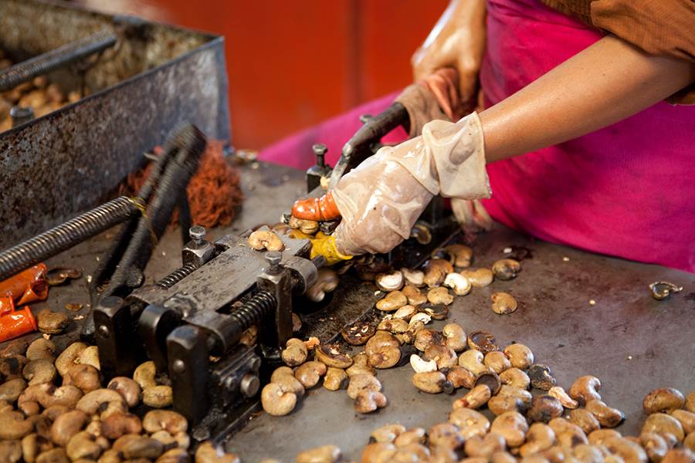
<question>Quick one: depth of the transparent plastic glove located at (408,184), in cm? Return JSON.</question>
<answer>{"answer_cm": 97}</answer>
<question>Quick one: depth of the cashew nut located at (102,403), in cm? Return JSON.</question>
<answer>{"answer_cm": 89}</answer>
<question>Quick one: depth of the orange fabric located at (203,188), in cm? Return JSON.</question>
<answer>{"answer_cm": 116}</answer>
<question>Checking: how far is the orange fabric located at (203,188) from the cashew nut located at (102,403), in cm? Return JSON.</question>
<answer>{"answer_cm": 32}</answer>
<question>How much is the width of the cashew nut located at (102,403), in cm? Return JSON.</question>
<answer>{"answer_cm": 2}</answer>
<question>Let me know the length of the cashew nut located at (102,403). In cm, please. Return JSON.</question>
<answer>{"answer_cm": 4}</answer>
